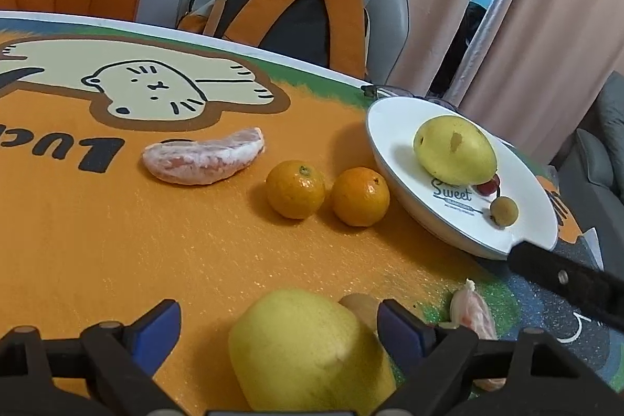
Input: Hit the peeled pink pomelo segment from its left side, as seen in the image: would it move toward the picture's middle?
Output: yes
Input: With sorted(objs, key=lambda o: -o.x), would the peeled pink pomelo segment appear after or before a detection at the image's centre column?
Output: after
